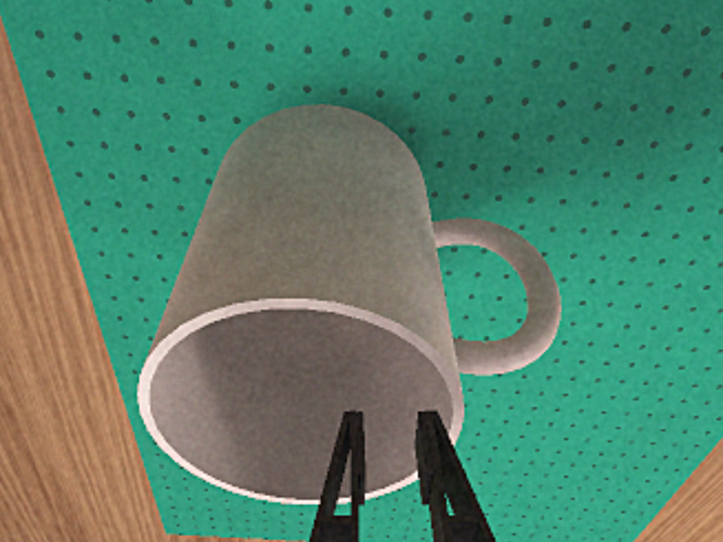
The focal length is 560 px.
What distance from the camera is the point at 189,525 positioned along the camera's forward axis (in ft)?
1.34

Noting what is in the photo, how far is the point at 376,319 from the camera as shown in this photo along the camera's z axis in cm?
13.1

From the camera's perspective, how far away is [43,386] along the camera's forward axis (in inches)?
12.31

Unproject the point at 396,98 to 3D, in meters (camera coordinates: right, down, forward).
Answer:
(0.012, -0.063, 0.216)

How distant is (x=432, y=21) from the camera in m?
0.20

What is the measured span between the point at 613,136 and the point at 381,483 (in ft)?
0.52

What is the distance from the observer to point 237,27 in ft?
0.66

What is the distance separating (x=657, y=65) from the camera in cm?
21.1

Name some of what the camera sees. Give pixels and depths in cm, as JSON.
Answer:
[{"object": "mug", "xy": [297, 370], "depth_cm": 22.4}]

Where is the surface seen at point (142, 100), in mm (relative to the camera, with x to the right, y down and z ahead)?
(-83, -63, 215)

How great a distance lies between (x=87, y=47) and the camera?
0.20 m

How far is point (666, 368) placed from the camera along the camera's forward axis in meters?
0.30
